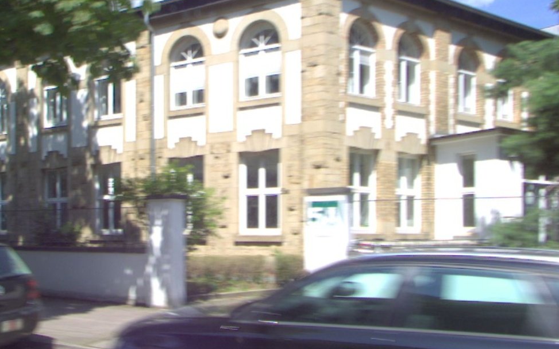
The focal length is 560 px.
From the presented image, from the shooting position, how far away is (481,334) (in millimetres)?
4679

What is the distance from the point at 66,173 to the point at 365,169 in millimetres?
10420

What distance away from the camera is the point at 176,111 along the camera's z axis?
17.4 m

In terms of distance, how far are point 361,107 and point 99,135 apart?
27.7 ft

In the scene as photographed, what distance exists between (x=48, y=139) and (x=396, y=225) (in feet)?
39.5

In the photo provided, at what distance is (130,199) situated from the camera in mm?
10434

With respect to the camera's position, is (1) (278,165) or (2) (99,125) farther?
(2) (99,125)

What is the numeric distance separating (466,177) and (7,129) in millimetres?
16472

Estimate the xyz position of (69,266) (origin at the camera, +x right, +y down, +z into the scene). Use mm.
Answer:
(-4158, 1731, 10626)

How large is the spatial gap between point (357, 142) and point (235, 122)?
3407 mm

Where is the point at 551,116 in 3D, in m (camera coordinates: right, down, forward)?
(5.07, -1.00, 11.74)

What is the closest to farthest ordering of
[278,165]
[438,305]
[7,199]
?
[438,305]
[278,165]
[7,199]

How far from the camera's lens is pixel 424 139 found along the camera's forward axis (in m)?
17.9

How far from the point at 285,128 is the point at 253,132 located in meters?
0.93

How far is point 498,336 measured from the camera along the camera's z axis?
4.60 metres

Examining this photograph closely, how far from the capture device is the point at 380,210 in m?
16.5

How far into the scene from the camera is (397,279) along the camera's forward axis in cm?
373

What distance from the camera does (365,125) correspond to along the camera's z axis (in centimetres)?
1638

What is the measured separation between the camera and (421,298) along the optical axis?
144 inches

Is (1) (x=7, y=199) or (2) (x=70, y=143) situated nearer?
(2) (x=70, y=143)

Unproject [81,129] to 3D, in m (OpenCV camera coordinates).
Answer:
(-6.71, -1.50, 18.62)

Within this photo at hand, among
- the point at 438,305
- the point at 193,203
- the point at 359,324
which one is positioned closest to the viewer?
the point at 438,305

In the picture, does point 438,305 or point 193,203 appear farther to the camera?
point 193,203
